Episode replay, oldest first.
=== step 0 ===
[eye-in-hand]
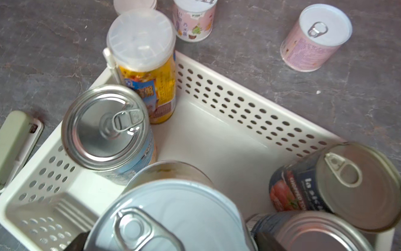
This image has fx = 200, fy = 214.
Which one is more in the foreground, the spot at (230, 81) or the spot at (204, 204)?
The spot at (204, 204), I think.

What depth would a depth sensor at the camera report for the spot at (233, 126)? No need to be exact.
I'd say 32 centimeters.

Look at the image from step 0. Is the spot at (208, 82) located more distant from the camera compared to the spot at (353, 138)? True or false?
false

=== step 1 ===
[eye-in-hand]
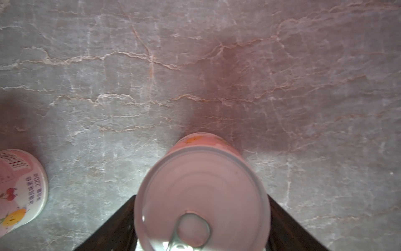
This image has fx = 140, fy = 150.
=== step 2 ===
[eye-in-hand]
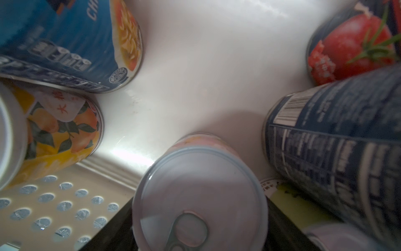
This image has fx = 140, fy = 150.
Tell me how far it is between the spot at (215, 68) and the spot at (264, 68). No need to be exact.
Close to 5 centimeters.

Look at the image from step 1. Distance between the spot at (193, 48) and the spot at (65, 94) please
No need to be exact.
It comes to 14 centimeters.

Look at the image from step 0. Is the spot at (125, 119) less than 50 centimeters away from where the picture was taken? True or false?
true

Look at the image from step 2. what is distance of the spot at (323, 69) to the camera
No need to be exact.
Maybe 12 centimeters.

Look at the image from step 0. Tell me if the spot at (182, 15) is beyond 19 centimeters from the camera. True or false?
true

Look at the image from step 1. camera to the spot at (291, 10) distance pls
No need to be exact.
Roughly 13 centimeters.

